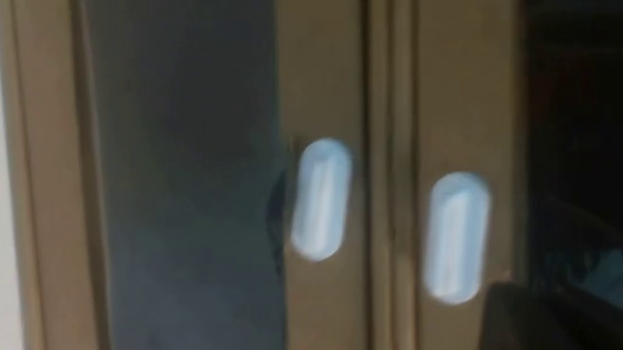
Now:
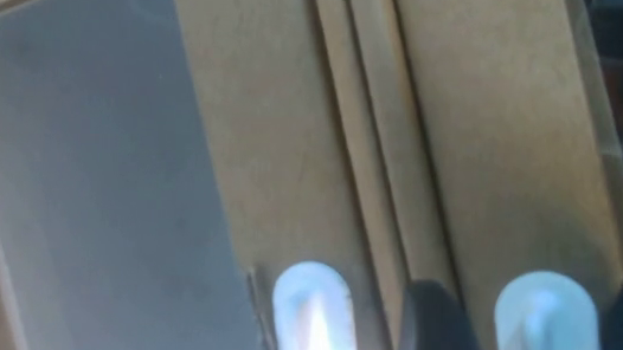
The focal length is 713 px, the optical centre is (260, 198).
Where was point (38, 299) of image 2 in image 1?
[121, 138]
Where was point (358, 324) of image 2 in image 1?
[349, 184]
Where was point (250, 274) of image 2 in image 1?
[289, 141]
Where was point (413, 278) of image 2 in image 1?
[389, 161]
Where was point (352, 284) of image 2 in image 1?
[351, 159]
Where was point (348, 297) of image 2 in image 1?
[347, 166]
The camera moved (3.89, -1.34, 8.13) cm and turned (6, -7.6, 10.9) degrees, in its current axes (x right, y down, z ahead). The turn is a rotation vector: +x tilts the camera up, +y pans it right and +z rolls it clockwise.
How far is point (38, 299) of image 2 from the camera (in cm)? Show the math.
Match in image 1: (121, 138)
Lens distortion: small
Without the rotation = (121, 138) rotated by (-6, 7.6, -10.9) degrees = (215, 231)
Parallax in x = 215 - 38 = 177 px
Pixels from centre = 215 - 260 = -45 px
Depth = (focal length * move right - pixels from centre * move ahead) / parallax = (713 * 3.89 - (-45) * 8.13) / 177 = (2773.57 - (-365.85)) / 177 = 3139.42 / 177 = 17.7 cm
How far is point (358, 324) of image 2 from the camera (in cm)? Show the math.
Match in image 1: (349, 184)
Lens distortion: small
Without the rotation = (349, 184) rotated by (-6, 7.6, -10.9) degrees = (450, 233)
Parallax in x = 450 - 358 = 92 px
Pixels from centre = 450 - 260 = 190 px
Depth = (focal length * move right - pixels from centre * move ahead) / parallax = (713 * 3.89 - 190 * 8.13) / 92 = (2773.57 - 1544.7) / 92 = 1228.87 / 92 = 13.4 cm
